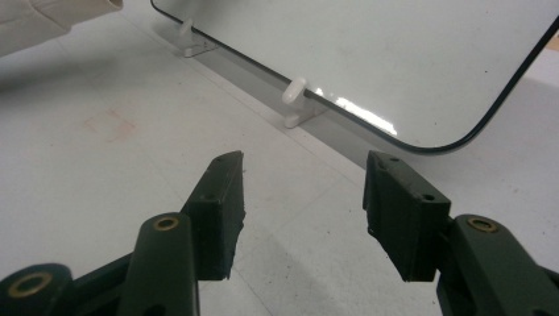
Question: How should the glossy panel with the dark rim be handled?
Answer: Gently, by its edges

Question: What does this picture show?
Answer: A dark two-fingered gripper is open above a pale, marked surface, facing a glossy white panel with a dark rim and small white supports along its lower edge.

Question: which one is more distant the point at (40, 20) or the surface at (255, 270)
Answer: the point at (40, 20)

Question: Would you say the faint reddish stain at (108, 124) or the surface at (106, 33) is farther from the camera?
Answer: the surface at (106, 33)

